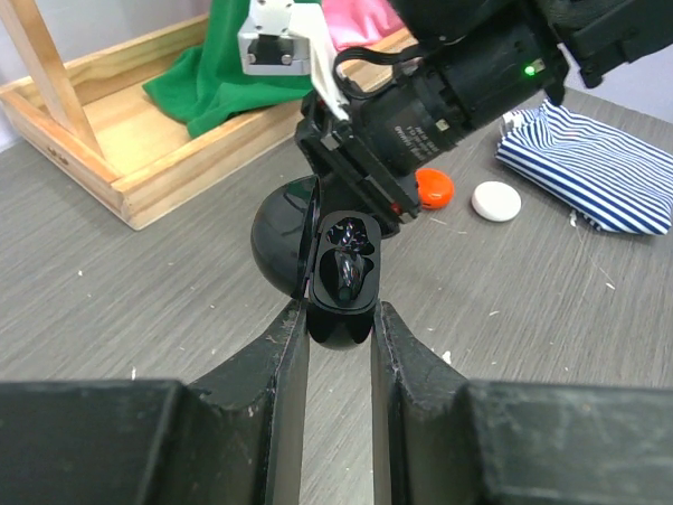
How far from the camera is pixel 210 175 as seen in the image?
451 mm

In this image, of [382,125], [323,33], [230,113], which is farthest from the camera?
[230,113]

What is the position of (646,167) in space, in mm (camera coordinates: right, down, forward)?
(356, -98, 494)

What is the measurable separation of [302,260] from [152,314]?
0.919 feet

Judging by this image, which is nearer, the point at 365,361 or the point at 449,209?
the point at 365,361

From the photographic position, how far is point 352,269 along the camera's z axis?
12.1 cm

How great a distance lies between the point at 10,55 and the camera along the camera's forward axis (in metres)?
0.47

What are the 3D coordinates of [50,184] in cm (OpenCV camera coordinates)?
(-29.3, -7.0, 44.9)

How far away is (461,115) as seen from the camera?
251 mm

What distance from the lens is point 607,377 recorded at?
341 mm

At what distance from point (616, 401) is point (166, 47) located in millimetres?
657

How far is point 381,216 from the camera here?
0.983 ft

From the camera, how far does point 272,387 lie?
7.6 centimetres

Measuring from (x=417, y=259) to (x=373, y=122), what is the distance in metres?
0.18

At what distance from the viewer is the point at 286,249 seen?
0.386 feet

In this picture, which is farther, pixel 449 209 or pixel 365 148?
pixel 449 209

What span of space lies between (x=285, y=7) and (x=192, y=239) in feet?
0.81

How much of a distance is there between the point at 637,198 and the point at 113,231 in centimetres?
52.6

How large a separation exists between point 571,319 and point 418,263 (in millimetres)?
141

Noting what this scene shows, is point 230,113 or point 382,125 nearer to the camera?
point 382,125

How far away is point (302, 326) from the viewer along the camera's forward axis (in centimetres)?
12.0

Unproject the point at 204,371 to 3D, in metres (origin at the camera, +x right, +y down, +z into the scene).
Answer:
(-0.100, 0.089, 0.329)

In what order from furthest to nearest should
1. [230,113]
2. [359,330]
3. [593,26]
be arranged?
[230,113]
[593,26]
[359,330]
